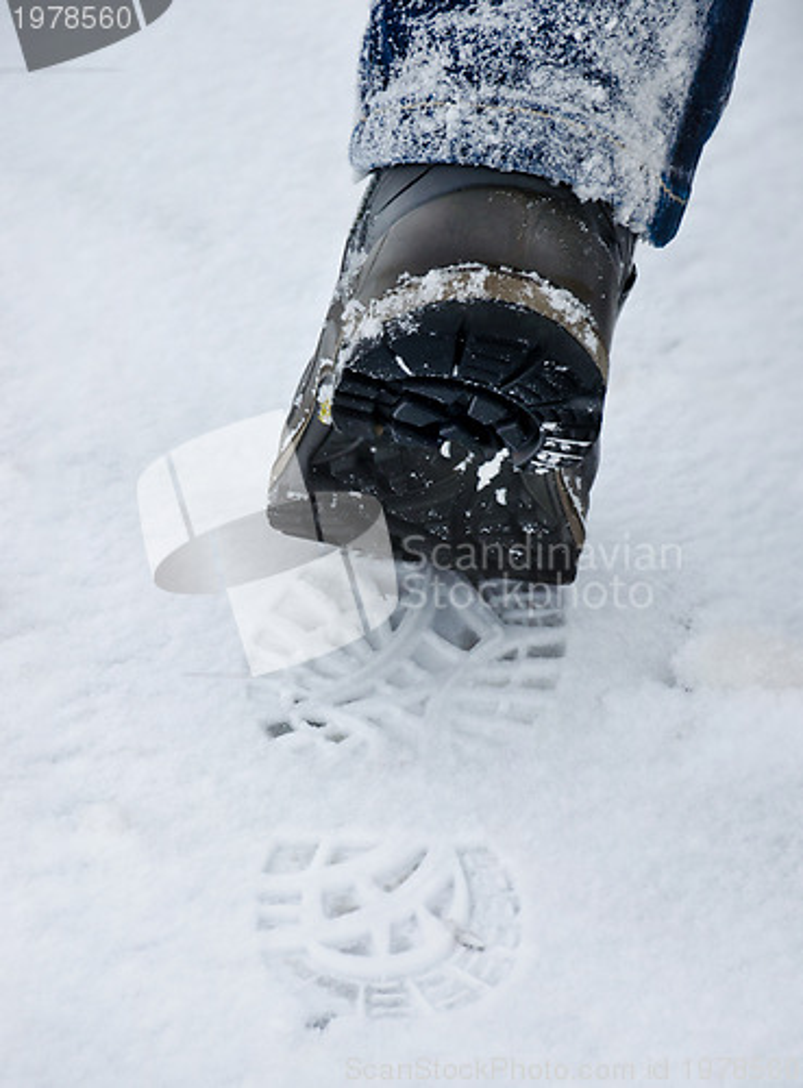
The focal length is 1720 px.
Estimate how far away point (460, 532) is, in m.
0.676
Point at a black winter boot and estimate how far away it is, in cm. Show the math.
Location: (460, 375)
Edges: (408, 558), (516, 175)
Size in pixels = √((516 - 408)² + (558 - 175)²) = 398 px
Physical size ≈ 13.7 cm
Depth = focal length · physical size / size in pixels = 1720 · 13.7 / 398 = 59.2 cm
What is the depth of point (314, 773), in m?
0.637
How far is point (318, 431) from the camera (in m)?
0.654
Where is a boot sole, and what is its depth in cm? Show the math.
Location: (462, 440)
Edges: (301, 436), (593, 444)
Size in pixels = √((593 - 301)² + (444 - 436)²) = 292 px
Physical size ≈ 10.2 cm
Depth = focal length · physical size / size in pixels = 1720 · 10.2 / 292 = 60.1 cm
